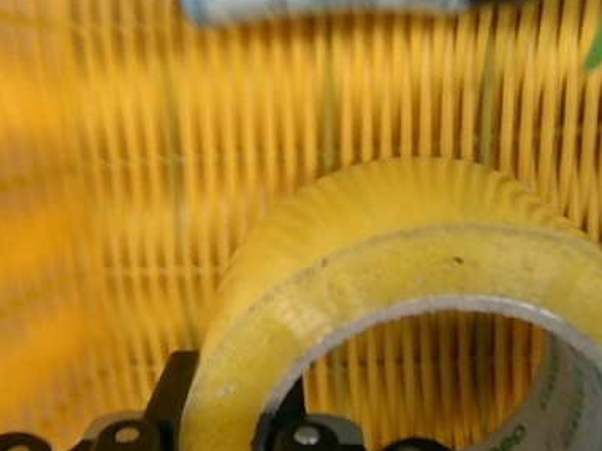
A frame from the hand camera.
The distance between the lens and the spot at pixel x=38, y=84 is 159 mm.
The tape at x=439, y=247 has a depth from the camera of 111 mm.
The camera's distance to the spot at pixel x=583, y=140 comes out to 168 mm.
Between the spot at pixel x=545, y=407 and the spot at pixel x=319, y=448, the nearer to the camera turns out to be the spot at pixel x=319, y=448.
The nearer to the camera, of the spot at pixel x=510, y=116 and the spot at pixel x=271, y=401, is the spot at pixel x=271, y=401.
